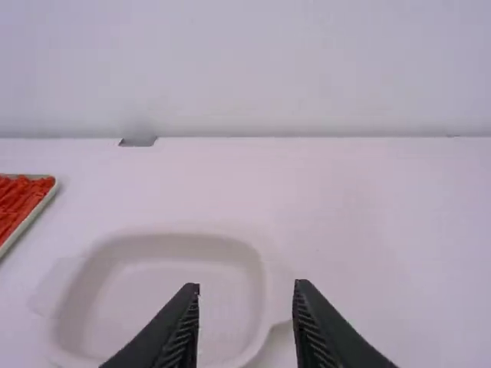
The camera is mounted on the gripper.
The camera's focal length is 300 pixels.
Would moving the gripper 40 cm in its pointing direction leave it still before the dish located at (x=154, y=294)? Write 1 for yes and 0 for no.
0
Am I to the right of the dish located at (x=154, y=294), meaning I should slide left? Write 1 for yes and 0 for no.
1
